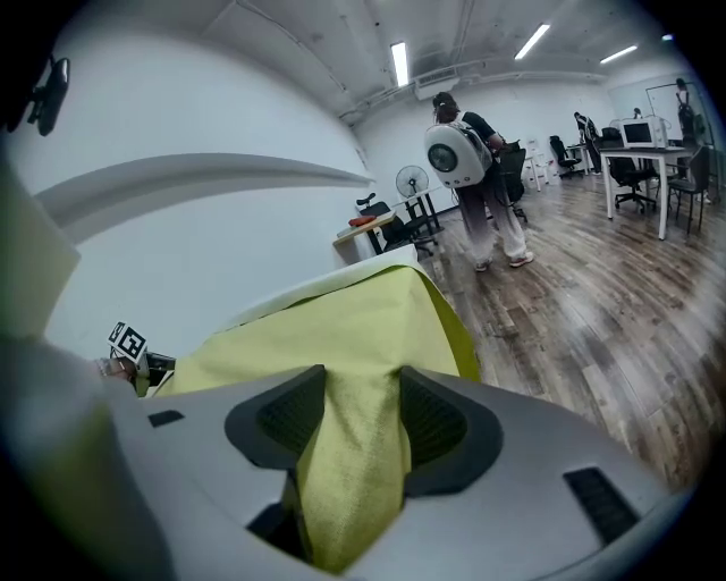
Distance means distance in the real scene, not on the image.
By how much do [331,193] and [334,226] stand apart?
51.0 centimetres

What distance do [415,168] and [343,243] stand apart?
314.6cm

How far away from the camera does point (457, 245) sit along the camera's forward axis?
2.027 m

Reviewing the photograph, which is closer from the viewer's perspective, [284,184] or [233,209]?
[233,209]

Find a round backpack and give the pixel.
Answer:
(459, 153)

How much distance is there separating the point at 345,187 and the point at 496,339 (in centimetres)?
258.6

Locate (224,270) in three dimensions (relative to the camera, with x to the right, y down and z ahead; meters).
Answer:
(-0.670, -0.067, 0.675)

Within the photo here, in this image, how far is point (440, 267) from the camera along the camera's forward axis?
1.775 metres

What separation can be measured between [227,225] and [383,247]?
2706mm

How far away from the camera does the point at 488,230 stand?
1.218m

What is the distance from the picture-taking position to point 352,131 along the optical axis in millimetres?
3579

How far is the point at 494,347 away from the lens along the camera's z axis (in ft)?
2.514

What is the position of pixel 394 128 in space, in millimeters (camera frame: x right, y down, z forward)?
(714, -3882, 3353)

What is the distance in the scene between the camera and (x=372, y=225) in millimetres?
1454

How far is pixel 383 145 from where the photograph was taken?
11.878ft

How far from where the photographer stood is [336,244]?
1.693 metres

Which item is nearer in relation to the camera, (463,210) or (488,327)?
(488,327)

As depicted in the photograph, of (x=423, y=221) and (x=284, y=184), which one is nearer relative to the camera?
(x=284, y=184)
